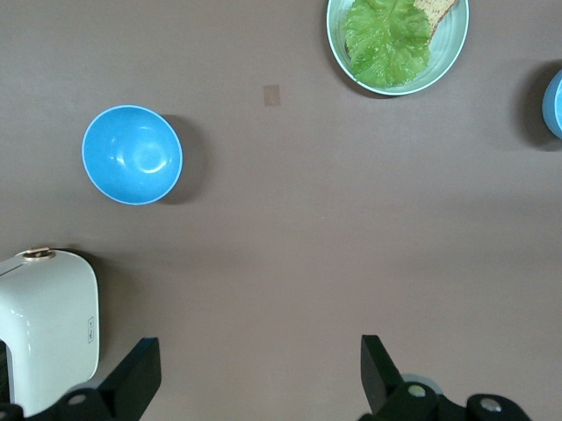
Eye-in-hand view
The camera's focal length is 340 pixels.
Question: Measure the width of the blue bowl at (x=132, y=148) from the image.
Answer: roughly 134 mm

